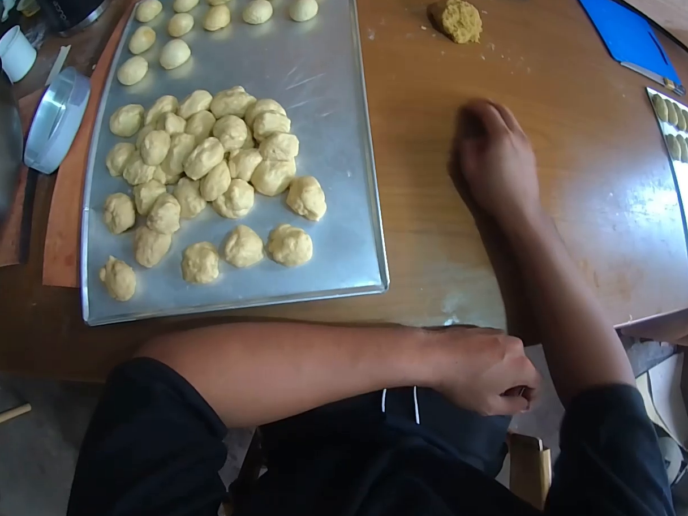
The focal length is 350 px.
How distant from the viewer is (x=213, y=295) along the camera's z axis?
0.31m

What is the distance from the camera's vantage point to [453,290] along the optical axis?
0.36m

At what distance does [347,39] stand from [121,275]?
356 mm

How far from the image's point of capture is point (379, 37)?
15.63 inches

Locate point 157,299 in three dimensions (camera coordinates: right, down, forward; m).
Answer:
(-0.185, 0.037, 0.305)

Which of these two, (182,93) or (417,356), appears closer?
(417,356)

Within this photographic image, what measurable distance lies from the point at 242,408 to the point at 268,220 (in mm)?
169

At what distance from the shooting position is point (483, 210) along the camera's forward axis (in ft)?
1.15

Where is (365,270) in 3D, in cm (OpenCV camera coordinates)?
(2.0, 1.2, 32.5)

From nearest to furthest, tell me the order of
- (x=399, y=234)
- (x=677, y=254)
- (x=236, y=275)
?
1. (x=236, y=275)
2. (x=399, y=234)
3. (x=677, y=254)

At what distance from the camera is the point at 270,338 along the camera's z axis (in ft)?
0.92

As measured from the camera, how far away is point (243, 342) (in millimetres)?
268

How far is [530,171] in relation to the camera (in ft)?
1.06

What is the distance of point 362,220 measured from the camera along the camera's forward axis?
1.093ft

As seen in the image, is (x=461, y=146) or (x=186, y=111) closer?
(x=186, y=111)

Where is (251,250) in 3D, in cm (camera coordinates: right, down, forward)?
(-8.3, -0.8, 30.5)

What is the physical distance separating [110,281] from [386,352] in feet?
0.88

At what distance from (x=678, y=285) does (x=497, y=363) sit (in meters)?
0.47

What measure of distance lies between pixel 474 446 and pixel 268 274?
431 millimetres

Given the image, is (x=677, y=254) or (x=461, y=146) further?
(x=677, y=254)

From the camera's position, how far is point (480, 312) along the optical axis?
36.1 centimetres

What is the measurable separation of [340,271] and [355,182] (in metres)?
0.09

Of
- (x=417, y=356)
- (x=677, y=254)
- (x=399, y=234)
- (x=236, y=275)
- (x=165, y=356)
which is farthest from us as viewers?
(x=677, y=254)
